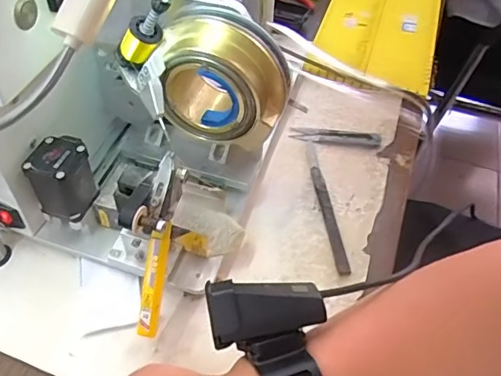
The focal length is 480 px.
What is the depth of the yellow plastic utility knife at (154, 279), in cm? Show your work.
Edges: (163, 221), (145, 337)
True size across the view: about 8.9 cm
Size in the image = sqrt((163 - 145)^2 + (337 - 221)^2) = 117 px
Depth = focal length * true size / size in the image = 480 * 8.9 / 117 = 36.5 cm
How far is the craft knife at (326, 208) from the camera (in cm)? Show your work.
Edges: (306, 142), (345, 275)
True size across the view: about 14.5 cm
Size in the image = sqrt((345 - 306)^2 + (275 - 142)^2) = 139 px
Depth = focal length * true size / size in the image = 480 * 14.5 / 139 = 50.1 cm
